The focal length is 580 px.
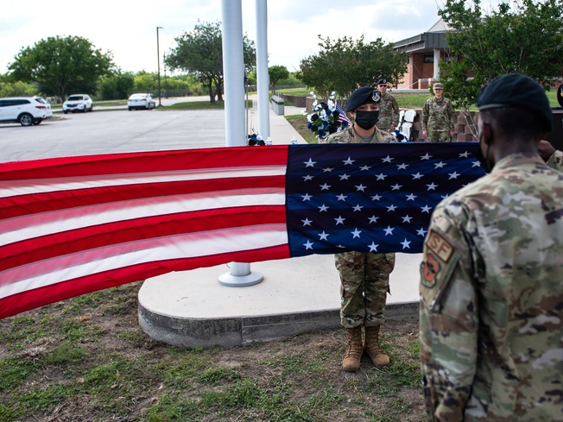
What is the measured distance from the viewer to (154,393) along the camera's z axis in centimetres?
388

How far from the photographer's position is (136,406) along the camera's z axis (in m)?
3.75

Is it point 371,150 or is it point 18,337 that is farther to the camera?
point 18,337

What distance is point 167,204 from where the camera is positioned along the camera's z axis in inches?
156

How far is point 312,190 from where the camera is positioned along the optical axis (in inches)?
160

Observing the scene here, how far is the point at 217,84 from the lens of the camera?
5409cm

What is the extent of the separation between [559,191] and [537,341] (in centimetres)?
44

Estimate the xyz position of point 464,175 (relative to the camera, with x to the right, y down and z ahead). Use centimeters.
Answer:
(130, -25, 404)

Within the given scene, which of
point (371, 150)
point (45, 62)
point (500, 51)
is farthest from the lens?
point (45, 62)

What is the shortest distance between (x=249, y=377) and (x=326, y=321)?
889 mm

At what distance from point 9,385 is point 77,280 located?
3.30ft

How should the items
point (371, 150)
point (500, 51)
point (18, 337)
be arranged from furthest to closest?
point (500, 51)
point (18, 337)
point (371, 150)

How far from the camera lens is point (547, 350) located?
1.65 meters

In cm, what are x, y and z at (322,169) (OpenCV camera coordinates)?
(29, -29, 402)

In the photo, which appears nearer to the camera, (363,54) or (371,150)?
(371,150)

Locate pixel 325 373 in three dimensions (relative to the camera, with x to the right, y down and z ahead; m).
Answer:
(0.31, 1.11, 4.01)

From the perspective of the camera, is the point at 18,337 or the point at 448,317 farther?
the point at 18,337

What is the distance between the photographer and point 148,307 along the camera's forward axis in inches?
186

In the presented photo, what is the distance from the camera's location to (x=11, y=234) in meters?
3.56

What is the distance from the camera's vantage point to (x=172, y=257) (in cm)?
396

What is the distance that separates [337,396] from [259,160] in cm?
164

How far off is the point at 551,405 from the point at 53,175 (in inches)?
122

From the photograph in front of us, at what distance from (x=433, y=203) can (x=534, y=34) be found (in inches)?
314
